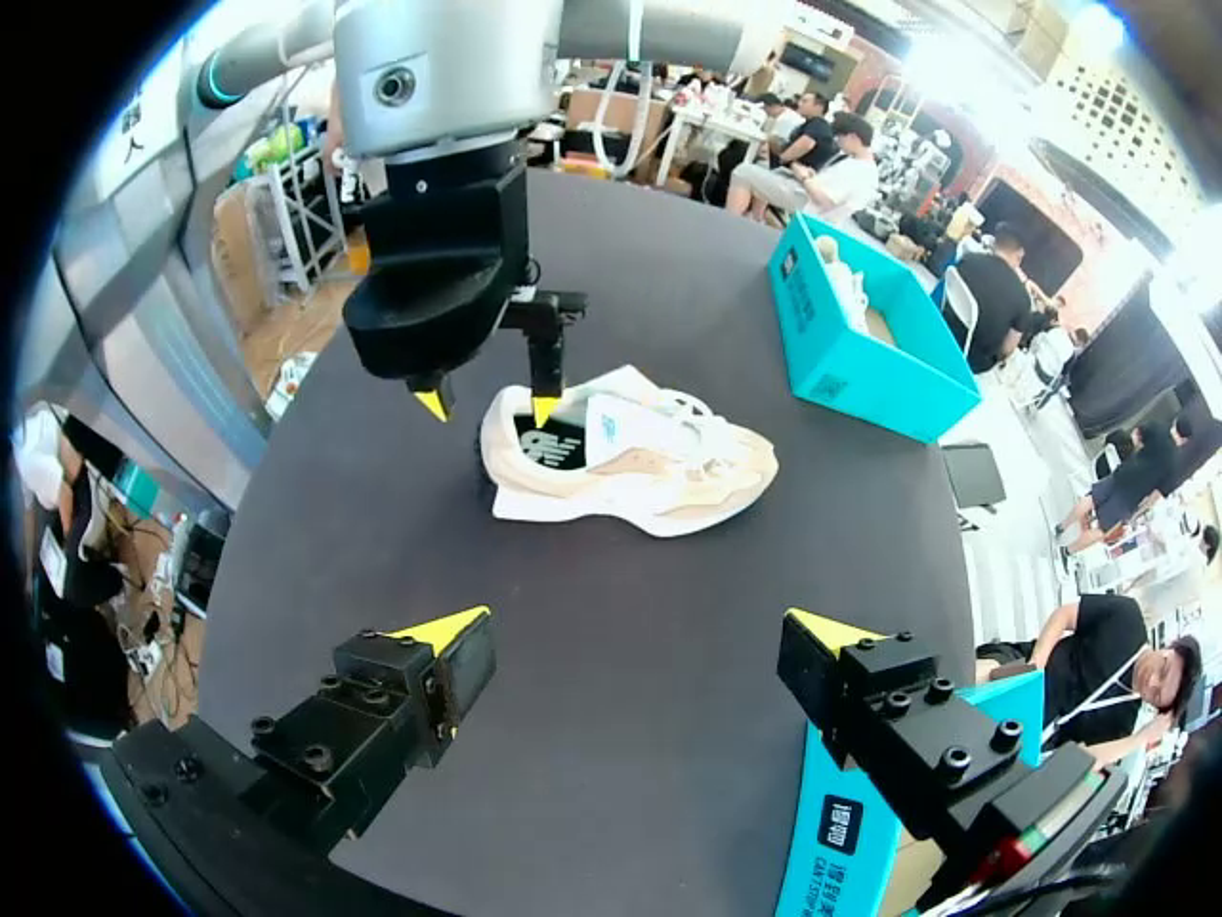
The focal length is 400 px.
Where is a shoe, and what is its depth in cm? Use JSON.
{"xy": [631, 449], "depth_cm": 32.5}
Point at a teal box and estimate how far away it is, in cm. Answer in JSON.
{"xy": [913, 386], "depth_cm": 46.1}
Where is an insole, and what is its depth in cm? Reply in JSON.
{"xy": [554, 444], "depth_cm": 36.1}
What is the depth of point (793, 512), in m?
0.433
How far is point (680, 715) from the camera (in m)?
0.307
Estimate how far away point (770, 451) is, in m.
0.388
